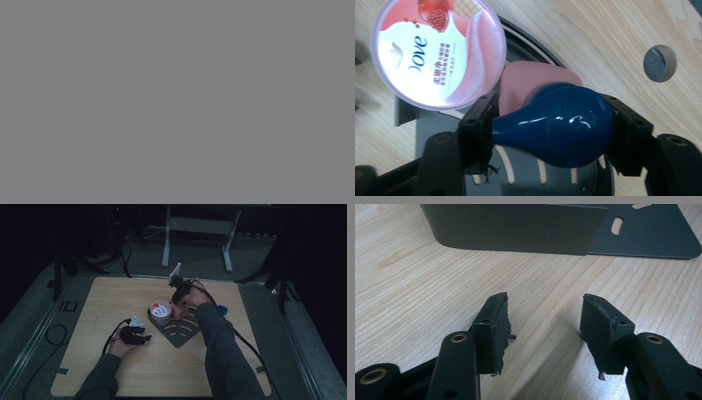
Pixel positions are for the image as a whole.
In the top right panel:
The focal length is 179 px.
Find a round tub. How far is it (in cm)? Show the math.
Position in the image: (438, 53)
Endpoints: (371, 55), (505, 55)
Size in pixels = 505 - 371 = 134 px
Real size: about 9.5 cm
Depth = focal length * real size / size in pixels = 179 * 9.5 / 134 = 12.7 cm
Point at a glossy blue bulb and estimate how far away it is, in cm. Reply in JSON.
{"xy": [557, 131], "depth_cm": 7.6}
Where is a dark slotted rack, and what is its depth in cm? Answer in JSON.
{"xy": [584, 179], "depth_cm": 23.0}
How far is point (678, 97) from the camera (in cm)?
24.2
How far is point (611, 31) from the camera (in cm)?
22.4
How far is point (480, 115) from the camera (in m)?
0.08
